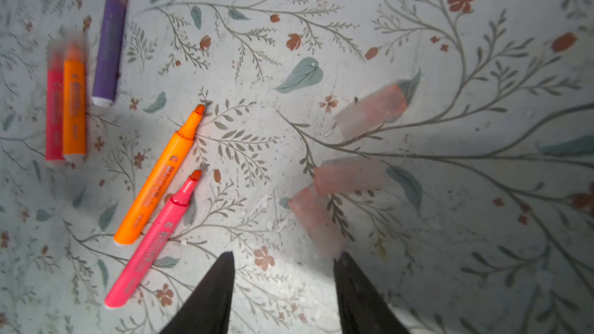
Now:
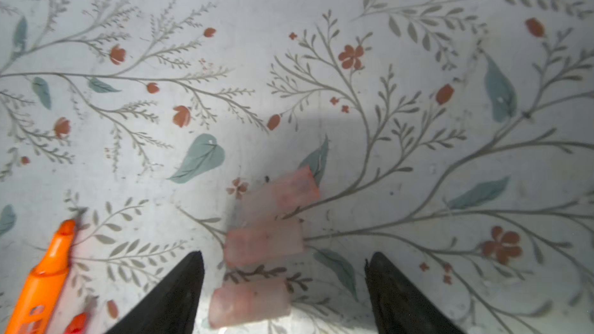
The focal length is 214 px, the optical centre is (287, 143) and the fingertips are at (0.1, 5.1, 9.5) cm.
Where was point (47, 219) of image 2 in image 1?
[184, 105]
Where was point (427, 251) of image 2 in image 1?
[506, 189]
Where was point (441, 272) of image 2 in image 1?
[518, 212]
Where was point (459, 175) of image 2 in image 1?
[563, 124]
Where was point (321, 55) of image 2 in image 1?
out of view
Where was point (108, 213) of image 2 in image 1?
[226, 107]
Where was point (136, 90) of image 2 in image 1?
[262, 19]
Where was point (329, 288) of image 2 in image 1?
[394, 199]
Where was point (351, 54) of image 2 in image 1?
out of view
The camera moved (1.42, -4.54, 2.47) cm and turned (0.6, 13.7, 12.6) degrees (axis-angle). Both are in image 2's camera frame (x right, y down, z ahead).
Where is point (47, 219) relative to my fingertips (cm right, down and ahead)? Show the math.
In image 1: (184, 105)
Lens distortion: small, but non-square pixels can throw off triangulation
Depth ≈ 12.5 cm
Right of the camera ≈ -14.1 cm
Down from the camera ≈ 4.2 cm
From the fingertips = (right, down, depth) - fingertips = (-14.1, 4.2, 12.5) - (0.1, 5.1, 9.5) = (-14.2, -0.9, 3.0) cm
If I closed now, would that point be between the fingertips? no
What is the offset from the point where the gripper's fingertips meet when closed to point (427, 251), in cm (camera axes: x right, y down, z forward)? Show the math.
In image 1: (506, 189)
Lens distortion: small
Corrected for the turn = (506, 189) rotated by (-0.6, -13.7, -12.6) degrees = (425, 148)
Shift in y = 148 - 251 = -103 px
Pixels from centre = 148 - 143 = 5 px
Depth = (focal length · move down - pixels from centre · move ahead) / shift = (214 · (-4.54) - 5 · 2.47) / (-103) = (-971.56 - 12.35) / (-103) = -983.91 / (-103) = 9.6 cm
Right of the camera ≈ 6.3 cm
Down from the camera ≈ 4.5 cm
From the fingertips = (right, down, depth) - fingertips = (6.3, 4.5, 9.6) - (0.1, 5.1, 9.5) = (6.2, -0.6, 0.1) cm
If I closed now, would that point be between the fingertips? no
